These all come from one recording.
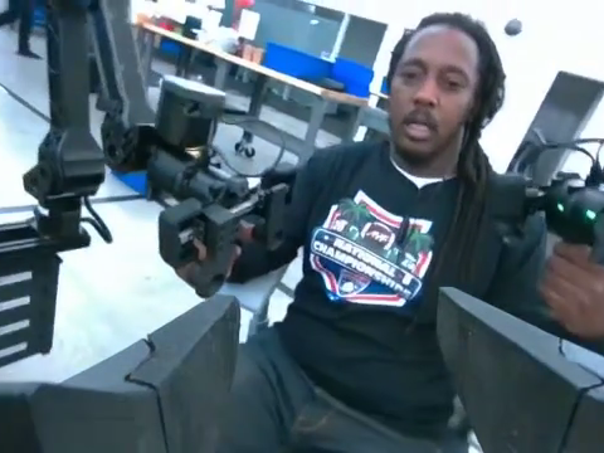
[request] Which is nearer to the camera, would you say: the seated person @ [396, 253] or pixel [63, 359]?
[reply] The seated person @ [396, 253]
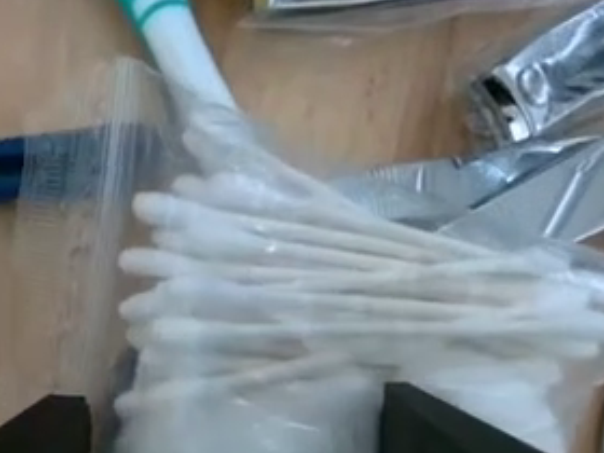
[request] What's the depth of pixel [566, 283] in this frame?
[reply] 5.1 inches
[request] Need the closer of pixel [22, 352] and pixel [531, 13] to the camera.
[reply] Pixel [22, 352]
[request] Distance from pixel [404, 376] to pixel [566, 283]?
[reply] 1.3 inches
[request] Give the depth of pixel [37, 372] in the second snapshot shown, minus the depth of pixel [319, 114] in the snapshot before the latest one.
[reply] -121.6 inches
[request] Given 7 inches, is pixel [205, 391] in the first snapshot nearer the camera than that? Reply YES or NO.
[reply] YES
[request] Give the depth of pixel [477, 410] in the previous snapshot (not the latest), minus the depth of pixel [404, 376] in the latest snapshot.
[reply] -1.1 inches
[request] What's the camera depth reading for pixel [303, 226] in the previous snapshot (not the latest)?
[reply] 31.5 inches
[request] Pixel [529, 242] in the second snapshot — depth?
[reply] 5.4 inches
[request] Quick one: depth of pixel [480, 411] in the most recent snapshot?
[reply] 4.7 inches
